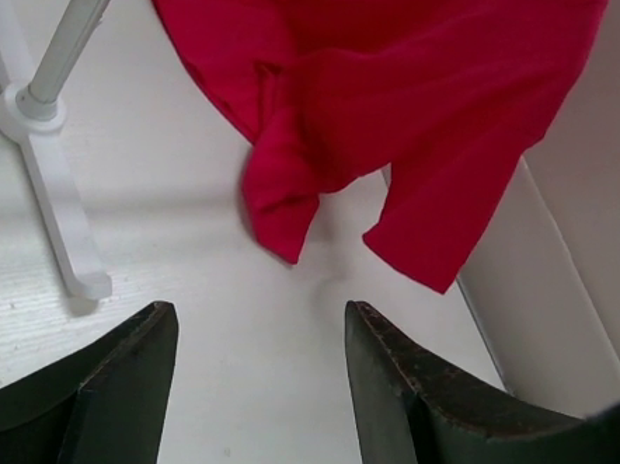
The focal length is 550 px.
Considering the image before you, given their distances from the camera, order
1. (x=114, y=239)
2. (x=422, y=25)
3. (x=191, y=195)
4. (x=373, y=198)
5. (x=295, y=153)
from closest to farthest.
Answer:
(x=114, y=239), (x=191, y=195), (x=422, y=25), (x=295, y=153), (x=373, y=198)

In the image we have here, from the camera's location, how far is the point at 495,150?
51.2 cm

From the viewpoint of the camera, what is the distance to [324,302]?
647 millimetres

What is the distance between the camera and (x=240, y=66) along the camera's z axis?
705mm

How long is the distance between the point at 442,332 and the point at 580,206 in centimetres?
25.4

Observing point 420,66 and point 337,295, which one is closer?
point 420,66

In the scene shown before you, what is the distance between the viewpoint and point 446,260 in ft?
1.757

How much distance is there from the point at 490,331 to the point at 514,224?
0.169 metres

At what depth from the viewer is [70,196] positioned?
0.476 m

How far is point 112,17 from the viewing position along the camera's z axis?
0.618 meters

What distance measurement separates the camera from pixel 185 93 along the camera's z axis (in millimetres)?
642

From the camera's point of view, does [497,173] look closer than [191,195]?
Yes

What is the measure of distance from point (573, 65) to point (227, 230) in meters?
0.363

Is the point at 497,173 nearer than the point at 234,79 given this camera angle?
Yes

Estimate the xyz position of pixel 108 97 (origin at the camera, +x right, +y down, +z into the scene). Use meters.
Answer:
(-0.212, -0.141, 0.569)

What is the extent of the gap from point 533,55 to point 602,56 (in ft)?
0.931

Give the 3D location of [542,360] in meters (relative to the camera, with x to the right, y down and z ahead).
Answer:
(0.343, 0.192, 0.824)

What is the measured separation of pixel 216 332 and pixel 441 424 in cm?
48.7

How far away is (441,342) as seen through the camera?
0.757 meters

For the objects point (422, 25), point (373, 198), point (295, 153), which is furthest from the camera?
point (373, 198)

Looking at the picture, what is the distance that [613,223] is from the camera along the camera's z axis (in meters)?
0.741

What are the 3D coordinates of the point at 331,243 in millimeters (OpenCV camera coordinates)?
(27, 15, 698)

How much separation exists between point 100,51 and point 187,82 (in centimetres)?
10.5
